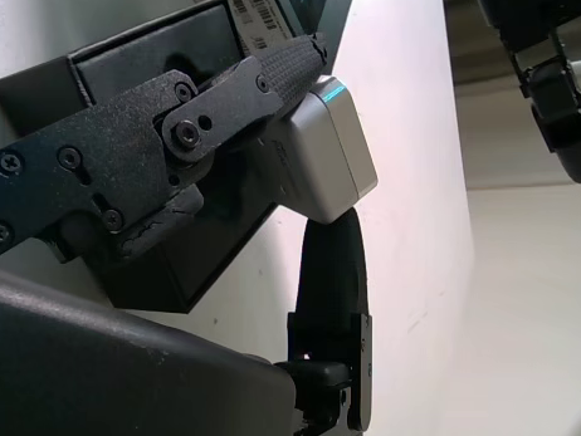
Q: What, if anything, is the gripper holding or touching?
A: The gripper appears to be holding a grey, block-like object with rounded edges.
Q: Tell me if the point at 253,40 is farther away than the point at 210,171.
A: yep
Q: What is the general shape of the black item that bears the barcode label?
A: Rectangular and box-like
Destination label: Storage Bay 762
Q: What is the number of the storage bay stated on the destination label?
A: 762
Q: Between the point at 116,45 and the point at 283,14, which is nearer the lens? Tell me briefly.
A: The point at 116,45 is closest.
Q: Quick one: depth of the point at 507,102? Tell me briefly.
A: I'd say 1997 mm.
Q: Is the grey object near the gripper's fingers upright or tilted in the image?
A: Tilted
Q: If I'm looking through this camera, how far away is the box near 147,58? Tell me briefly.
A: 152 mm.
